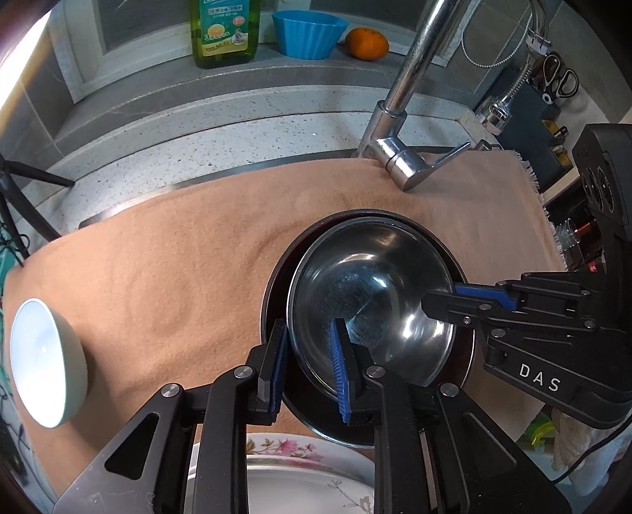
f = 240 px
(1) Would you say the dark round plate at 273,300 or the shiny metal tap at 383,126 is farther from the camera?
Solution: The shiny metal tap is more distant.
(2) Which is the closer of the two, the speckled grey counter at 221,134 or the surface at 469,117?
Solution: The speckled grey counter at 221,134 is closest.
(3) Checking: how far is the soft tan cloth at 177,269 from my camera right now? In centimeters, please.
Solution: The camera is 18.8 centimeters from the soft tan cloth at 177,269.
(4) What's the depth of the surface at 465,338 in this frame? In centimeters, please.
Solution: Somewhere near 13.8 centimeters.
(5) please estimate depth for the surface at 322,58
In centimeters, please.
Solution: It's about 27.0 centimeters away.
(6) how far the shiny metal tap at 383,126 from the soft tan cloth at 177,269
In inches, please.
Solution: 9.8 inches or so.
